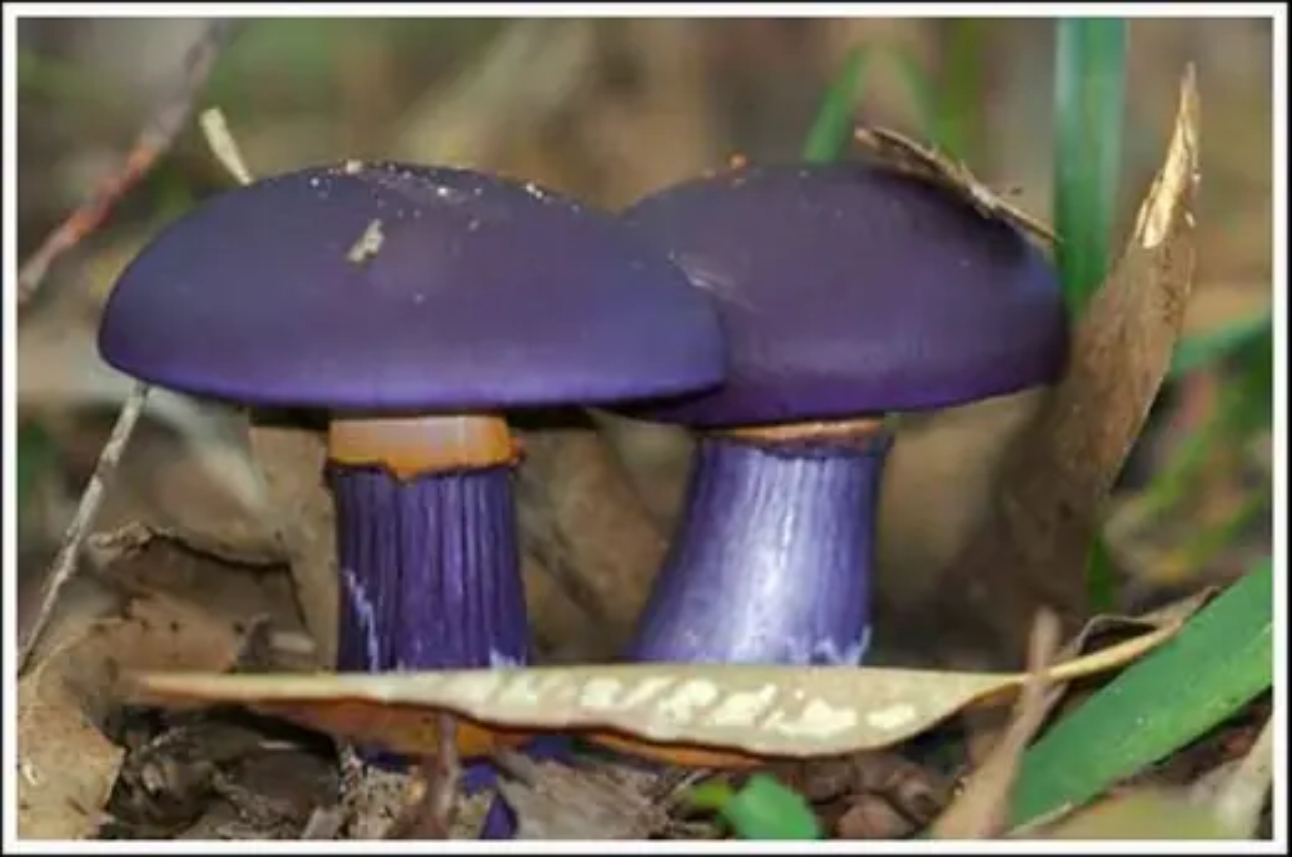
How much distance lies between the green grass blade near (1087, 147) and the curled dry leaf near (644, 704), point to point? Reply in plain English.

roughly 4.4in

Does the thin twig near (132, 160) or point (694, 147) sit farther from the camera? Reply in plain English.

Point (694, 147) is deeper.

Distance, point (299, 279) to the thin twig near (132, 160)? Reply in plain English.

Around 2.0in.

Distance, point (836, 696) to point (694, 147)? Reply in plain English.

About 11.8in apart.

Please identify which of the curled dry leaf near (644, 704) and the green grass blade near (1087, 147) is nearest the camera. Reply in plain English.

I'd say the curled dry leaf.

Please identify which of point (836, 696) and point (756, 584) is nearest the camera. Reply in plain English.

Should be point (836, 696).

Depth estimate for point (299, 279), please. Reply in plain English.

Looks like 14.1in.

